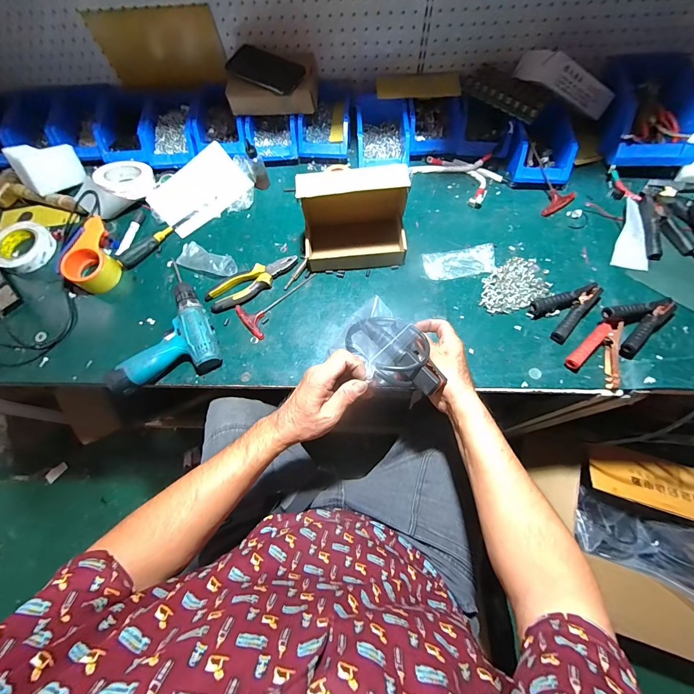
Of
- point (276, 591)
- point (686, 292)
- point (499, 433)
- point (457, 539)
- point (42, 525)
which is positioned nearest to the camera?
point (276, 591)

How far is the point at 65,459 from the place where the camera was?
1.263 metres

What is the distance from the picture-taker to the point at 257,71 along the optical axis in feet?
2.314

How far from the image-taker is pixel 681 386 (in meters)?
0.571

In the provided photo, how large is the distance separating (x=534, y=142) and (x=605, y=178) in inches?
6.85

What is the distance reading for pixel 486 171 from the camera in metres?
0.753

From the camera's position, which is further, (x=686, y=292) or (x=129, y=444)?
(x=129, y=444)

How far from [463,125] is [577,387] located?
1.957 feet

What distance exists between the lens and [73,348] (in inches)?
25.76

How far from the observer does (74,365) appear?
64.1 cm

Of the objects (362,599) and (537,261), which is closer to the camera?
(362,599)

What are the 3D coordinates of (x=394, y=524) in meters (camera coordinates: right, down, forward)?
(0.072, 0.270, 0.504)

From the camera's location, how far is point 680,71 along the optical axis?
2.309 feet

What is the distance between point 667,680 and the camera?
3.429 ft

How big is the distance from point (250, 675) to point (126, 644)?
9.0 cm

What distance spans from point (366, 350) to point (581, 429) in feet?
3.355

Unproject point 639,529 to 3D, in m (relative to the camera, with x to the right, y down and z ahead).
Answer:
(0.849, 0.529, 0.962)

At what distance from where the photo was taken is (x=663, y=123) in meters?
0.698

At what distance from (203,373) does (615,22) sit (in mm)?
1088

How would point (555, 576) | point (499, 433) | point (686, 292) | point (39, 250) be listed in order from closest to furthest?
point (555, 576) → point (499, 433) → point (686, 292) → point (39, 250)

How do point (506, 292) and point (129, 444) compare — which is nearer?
point (506, 292)

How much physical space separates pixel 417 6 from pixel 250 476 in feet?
2.995

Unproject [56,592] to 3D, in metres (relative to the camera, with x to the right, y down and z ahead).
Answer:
(-0.239, 0.201, 0.272)
